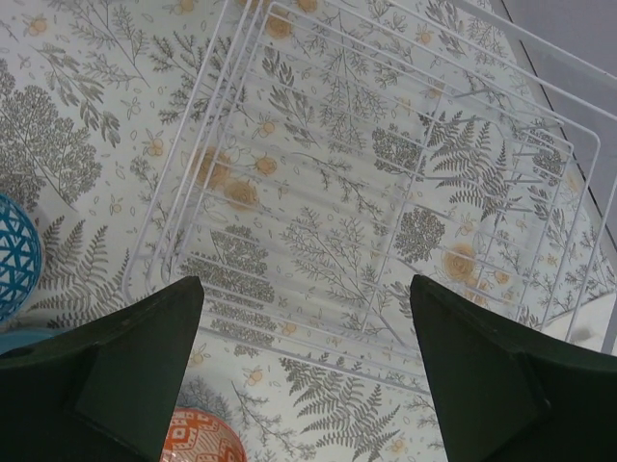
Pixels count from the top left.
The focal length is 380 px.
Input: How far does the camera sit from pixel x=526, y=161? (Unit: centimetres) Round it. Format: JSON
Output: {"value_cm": 44}
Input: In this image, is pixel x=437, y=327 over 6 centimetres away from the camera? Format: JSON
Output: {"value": true}
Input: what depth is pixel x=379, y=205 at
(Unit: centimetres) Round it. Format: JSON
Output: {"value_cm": 40}
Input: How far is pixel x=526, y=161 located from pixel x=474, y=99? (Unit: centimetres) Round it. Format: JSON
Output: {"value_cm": 10}
